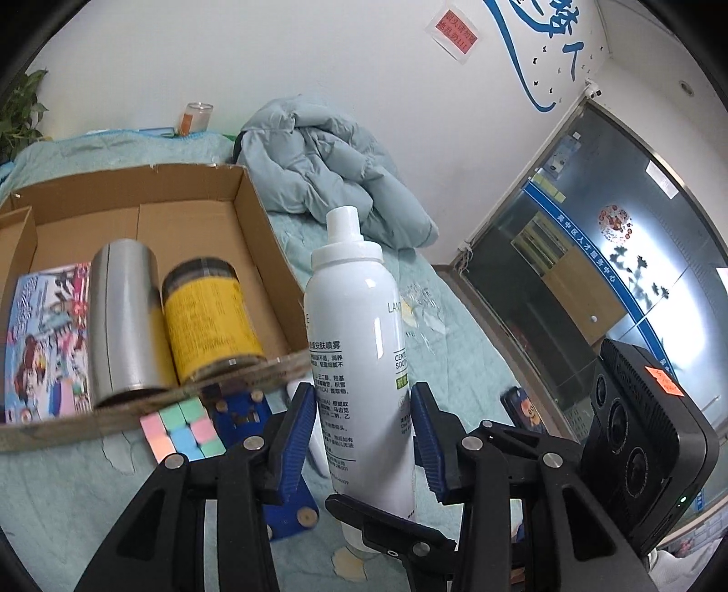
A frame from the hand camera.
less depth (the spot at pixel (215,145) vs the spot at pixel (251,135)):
the spot at pixel (251,135)
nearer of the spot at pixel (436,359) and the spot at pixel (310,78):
the spot at pixel (436,359)
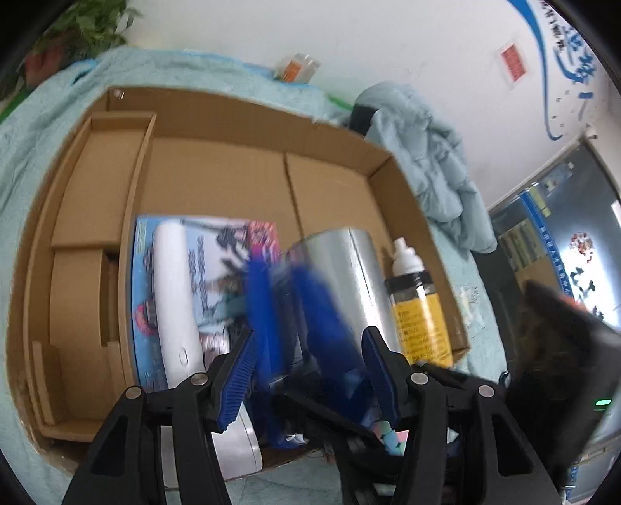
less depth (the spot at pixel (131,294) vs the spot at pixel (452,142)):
the spot at pixel (131,294)
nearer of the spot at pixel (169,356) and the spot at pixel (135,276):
the spot at pixel (169,356)
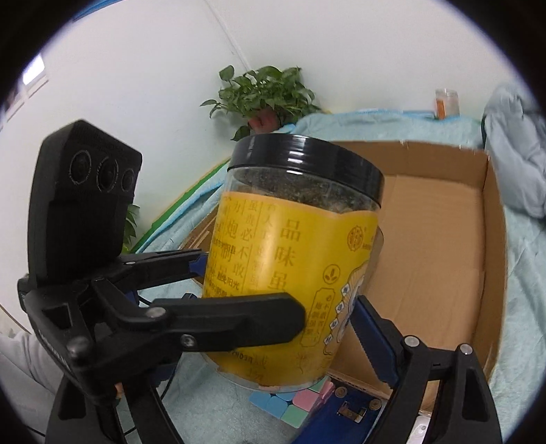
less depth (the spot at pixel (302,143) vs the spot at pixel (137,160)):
the spot at pixel (302,143)
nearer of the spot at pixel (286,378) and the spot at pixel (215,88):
the spot at pixel (286,378)
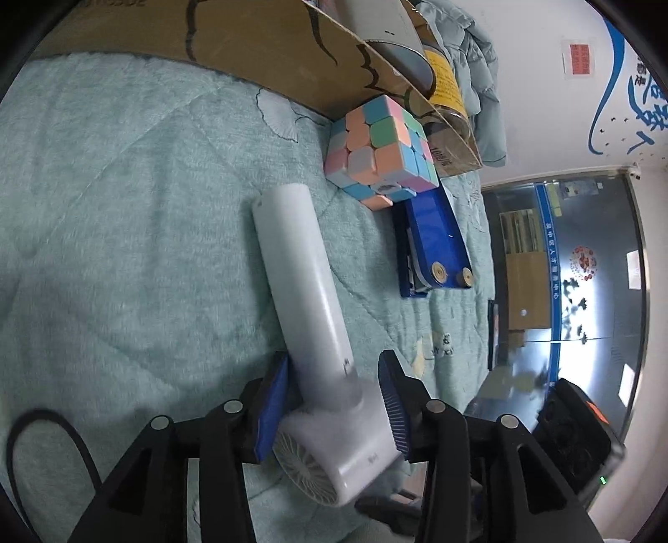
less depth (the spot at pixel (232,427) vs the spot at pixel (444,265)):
the spot at pixel (232,427)
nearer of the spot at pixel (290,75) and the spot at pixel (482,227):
the spot at pixel (290,75)
